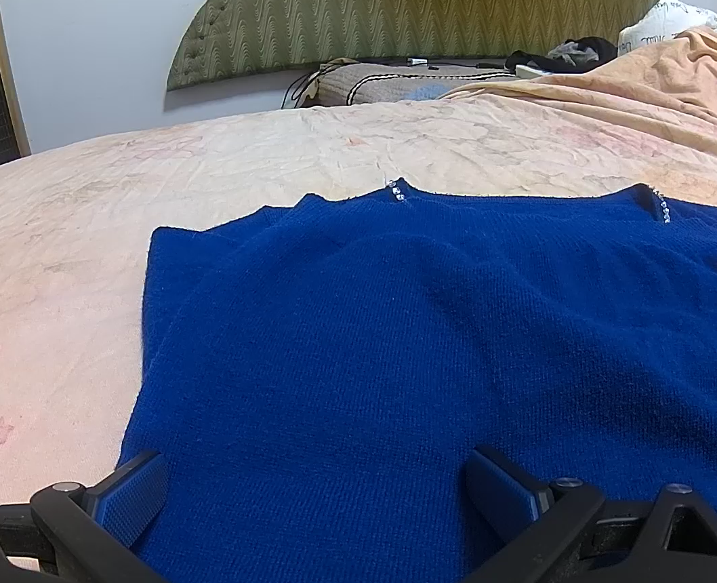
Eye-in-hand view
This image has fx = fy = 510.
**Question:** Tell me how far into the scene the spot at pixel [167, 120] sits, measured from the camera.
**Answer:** 128.7 centimetres

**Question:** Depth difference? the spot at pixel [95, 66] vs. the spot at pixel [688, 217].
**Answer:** 83.8 centimetres

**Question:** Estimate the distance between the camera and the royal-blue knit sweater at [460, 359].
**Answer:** 17.6 centimetres

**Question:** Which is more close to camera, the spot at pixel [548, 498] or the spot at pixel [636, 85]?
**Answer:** the spot at pixel [548, 498]

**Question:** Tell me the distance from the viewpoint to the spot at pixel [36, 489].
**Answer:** 13.8 centimetres

